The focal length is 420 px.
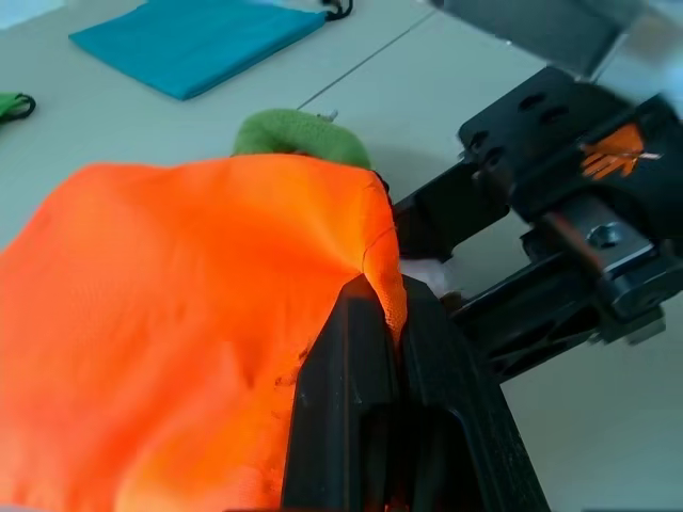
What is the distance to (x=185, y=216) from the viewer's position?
0.141m

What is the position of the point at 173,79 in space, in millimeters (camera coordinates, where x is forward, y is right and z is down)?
(309, -124, -131)

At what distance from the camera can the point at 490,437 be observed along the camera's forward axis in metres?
0.057

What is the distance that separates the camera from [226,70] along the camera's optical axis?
0.307 meters

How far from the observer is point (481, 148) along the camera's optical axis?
0.113m

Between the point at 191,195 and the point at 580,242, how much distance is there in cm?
12.1

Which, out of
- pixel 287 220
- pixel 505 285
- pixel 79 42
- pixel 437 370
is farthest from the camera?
pixel 79 42

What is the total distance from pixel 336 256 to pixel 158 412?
0.194 feet

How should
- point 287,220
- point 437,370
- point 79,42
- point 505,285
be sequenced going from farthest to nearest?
point 79,42 → point 287,220 → point 505,285 → point 437,370

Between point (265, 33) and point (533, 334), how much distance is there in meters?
0.336

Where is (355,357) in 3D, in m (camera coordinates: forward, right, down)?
(0.066, 0.002, 0.016)

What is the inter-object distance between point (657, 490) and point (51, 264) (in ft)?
0.653

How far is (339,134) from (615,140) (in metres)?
0.129

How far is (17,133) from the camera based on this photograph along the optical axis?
0.295 meters

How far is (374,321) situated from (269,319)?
4.4 cm

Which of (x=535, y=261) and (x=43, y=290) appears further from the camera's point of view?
(x=43, y=290)

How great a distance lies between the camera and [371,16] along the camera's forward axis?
0.357 m

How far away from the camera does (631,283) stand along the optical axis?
81 millimetres

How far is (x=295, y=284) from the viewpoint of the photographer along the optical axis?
0.114 m

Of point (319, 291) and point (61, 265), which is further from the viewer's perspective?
point (61, 265)

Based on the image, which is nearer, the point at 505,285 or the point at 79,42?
the point at 505,285

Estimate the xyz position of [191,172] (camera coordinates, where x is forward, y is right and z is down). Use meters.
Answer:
(0.162, -0.058, -0.033)

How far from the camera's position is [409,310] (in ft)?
0.250
